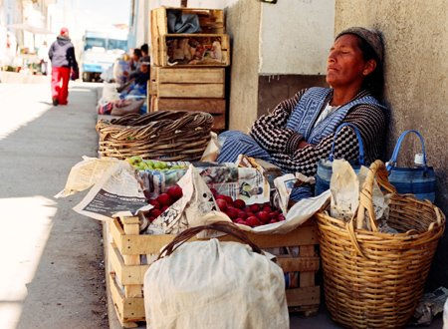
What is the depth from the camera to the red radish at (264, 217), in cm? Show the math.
Edge pixels: (259, 211), (268, 222)
Physical size across the view ≈ 6.0 cm
Size in the image = √((268 − 259)² + (222 − 211)²) = 14 px
Focal length ≈ 620 px
Depth = focal length × physical size ÷ size in the image = 620 × 6.0 ÷ 14 = 265.7 cm
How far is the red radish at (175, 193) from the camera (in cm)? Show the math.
Edge pixels: (170, 186), (179, 198)
Physical size across the view ≈ 6.5 cm
Size in the image = √((179 − 170)² + (198 − 186)²) = 15 px
Depth = focal length × physical size ÷ size in the image = 620 × 6.5 ÷ 15 = 268.7 cm
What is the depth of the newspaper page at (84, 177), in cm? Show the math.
Edge pixels: (56, 198), (105, 157)
Physical size across the view ≈ 30.5 cm
Size in the image = √((105 − 56)² + (198 − 157)²) = 64 px
Depth = focal length × physical size ÷ size in the image = 620 × 30.5 ÷ 64 = 295.5 cm
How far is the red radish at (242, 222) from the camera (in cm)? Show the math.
Edge pixels: (234, 221), (248, 224)
Physical size across the view ≈ 5.8 cm
Size in the image = √((248 − 234)² + (224 − 221)²) = 14 px
Depth = focal length × physical size ÷ size in the image = 620 × 5.8 ÷ 14 = 256.9 cm
